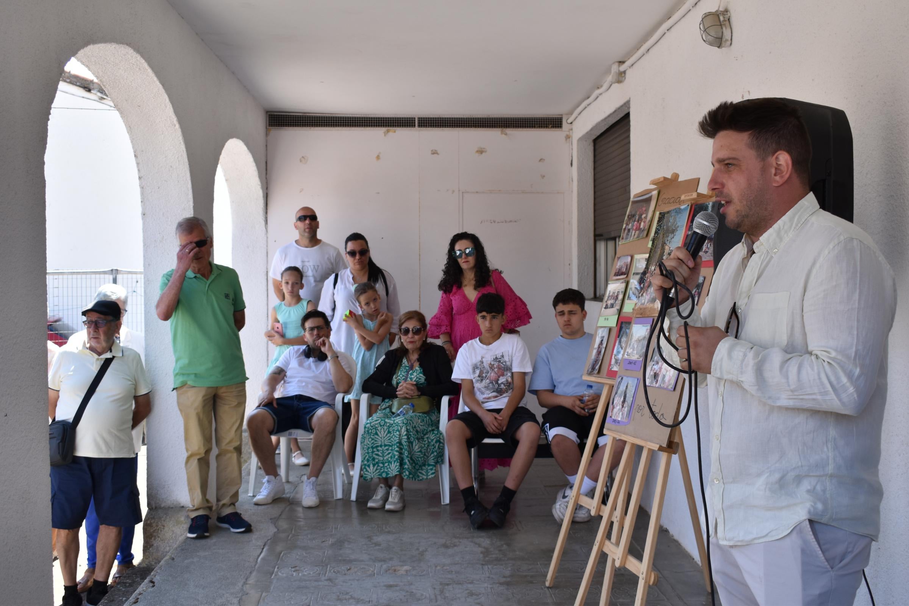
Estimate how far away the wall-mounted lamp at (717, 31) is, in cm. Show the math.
Edge pixels: (719, 9), (719, 48)
True size ≈ 17.4 cm
Apparent size = 48 - 9 = 39 px
Focal length ≈ 700 px
Distance from the camera = focal length * true size / apparent size = 700 * 17.4 / 39 = 312.3 cm
